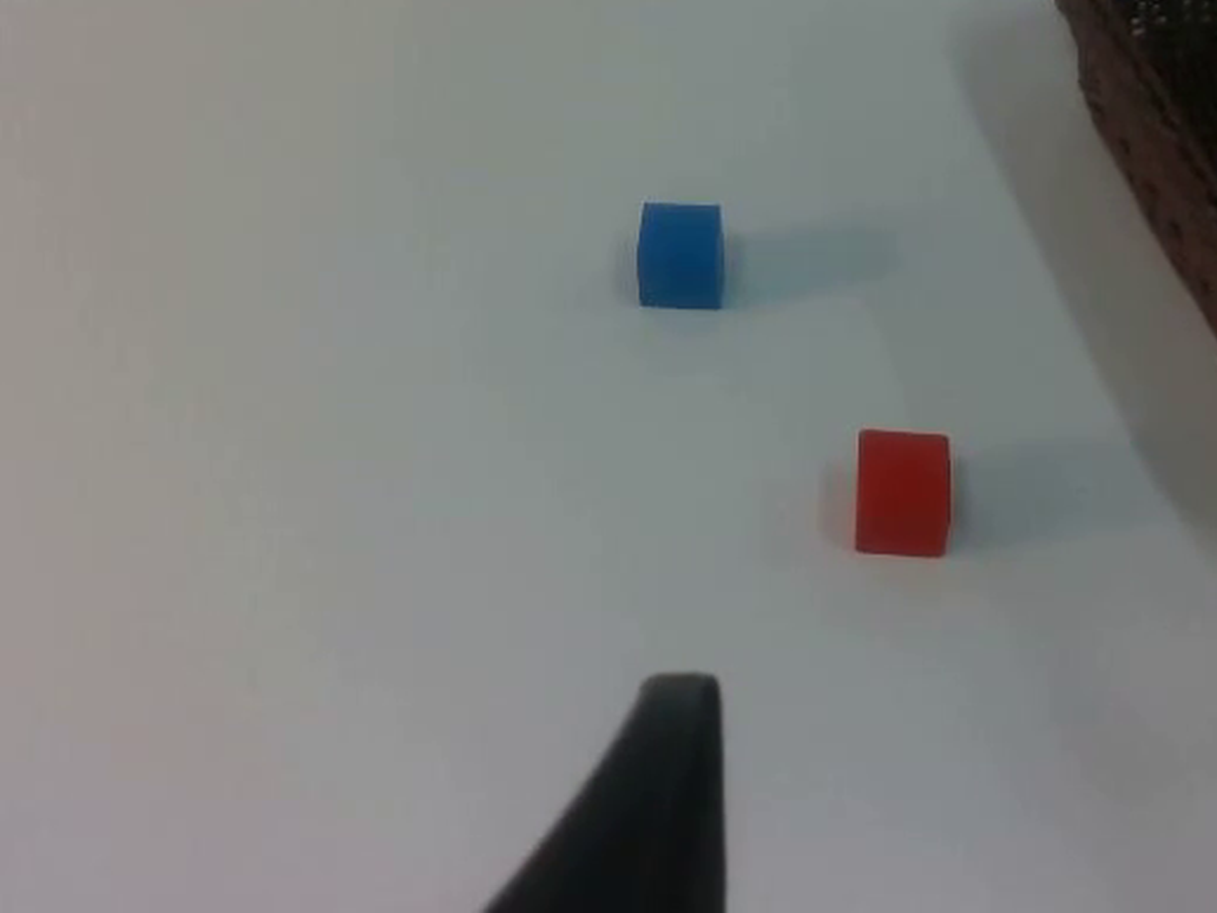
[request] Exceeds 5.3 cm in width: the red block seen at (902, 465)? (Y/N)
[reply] N
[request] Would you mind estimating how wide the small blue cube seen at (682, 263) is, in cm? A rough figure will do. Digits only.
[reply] 3
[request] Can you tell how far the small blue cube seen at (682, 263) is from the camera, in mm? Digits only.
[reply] 521
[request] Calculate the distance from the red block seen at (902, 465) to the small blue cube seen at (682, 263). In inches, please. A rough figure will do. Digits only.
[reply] 5
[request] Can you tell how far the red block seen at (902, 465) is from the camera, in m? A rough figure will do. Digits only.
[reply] 0.46
